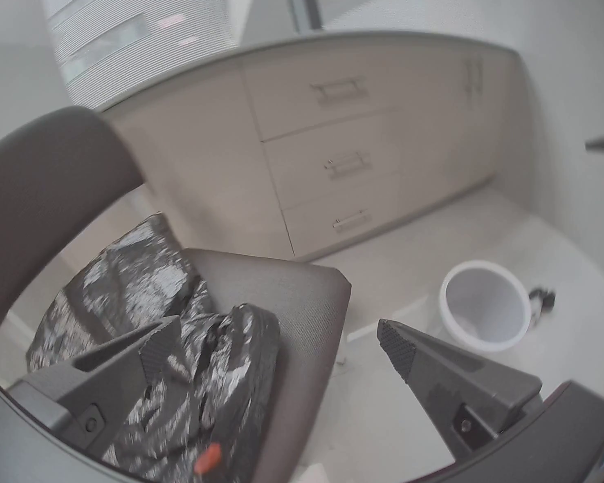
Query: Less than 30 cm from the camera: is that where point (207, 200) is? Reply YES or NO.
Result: NO
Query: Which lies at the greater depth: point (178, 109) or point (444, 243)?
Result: point (444, 243)
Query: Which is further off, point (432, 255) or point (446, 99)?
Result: point (432, 255)
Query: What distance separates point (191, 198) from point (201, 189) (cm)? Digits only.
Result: 4.1
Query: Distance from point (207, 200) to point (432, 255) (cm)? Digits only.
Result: 86.0
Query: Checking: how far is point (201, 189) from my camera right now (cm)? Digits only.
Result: 51.0
